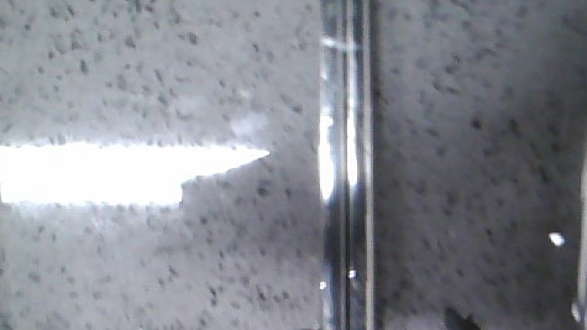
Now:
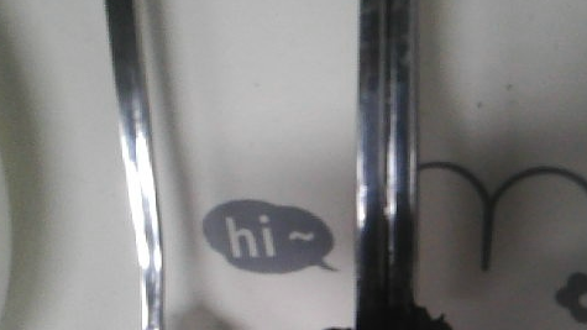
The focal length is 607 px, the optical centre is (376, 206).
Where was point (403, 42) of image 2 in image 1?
moved
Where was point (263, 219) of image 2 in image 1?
out of view
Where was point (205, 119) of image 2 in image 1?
out of view
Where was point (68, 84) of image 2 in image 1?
out of view
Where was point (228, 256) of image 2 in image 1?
out of view
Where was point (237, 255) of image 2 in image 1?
out of view
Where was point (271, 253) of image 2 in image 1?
out of view
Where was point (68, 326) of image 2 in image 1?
out of view
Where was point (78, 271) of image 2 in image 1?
out of view
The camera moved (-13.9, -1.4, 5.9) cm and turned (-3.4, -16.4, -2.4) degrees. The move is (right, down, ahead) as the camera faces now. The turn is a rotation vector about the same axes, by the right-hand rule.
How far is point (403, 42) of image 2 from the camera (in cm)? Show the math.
Same point in image 1: it moved, so can't triangulate
Depth ≈ 11.0 cm
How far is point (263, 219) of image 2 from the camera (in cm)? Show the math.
Same point in image 1: out of view, so can't triangulate
Depth ≈ 14.2 cm
